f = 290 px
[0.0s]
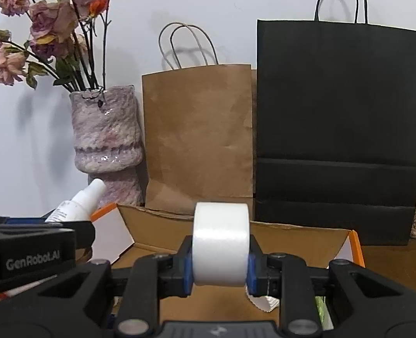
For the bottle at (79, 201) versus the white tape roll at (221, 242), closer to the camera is the white tape roll.
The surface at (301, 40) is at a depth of 35.1 cm.
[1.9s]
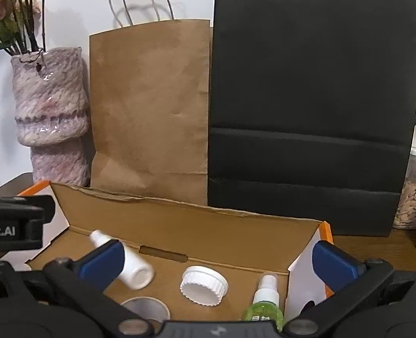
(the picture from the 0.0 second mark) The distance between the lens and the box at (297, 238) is 32.2 cm.
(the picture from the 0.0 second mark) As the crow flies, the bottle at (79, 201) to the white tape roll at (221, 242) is 13.1 cm.
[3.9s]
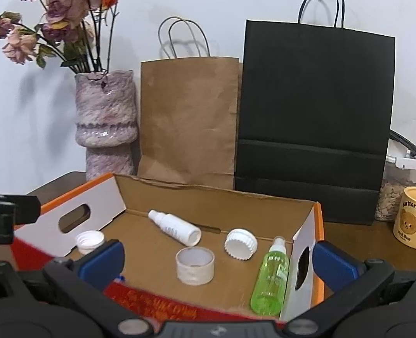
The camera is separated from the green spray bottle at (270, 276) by 28.3 cm.
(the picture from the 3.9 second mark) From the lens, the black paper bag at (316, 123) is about 43.2 cm away.
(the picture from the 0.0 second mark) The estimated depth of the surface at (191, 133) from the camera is 47.8 cm.
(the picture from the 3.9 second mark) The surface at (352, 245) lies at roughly 38.9 cm from the camera.
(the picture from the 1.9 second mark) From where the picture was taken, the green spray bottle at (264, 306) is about 20.5 cm away.
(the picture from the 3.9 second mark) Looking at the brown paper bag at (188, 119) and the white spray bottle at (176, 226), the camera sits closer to the white spray bottle.
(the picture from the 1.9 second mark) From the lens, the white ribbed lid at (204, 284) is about 22.0 cm away.
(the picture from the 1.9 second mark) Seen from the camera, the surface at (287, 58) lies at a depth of 29.5 cm.
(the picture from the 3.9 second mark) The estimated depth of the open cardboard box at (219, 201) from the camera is 41.4 cm.
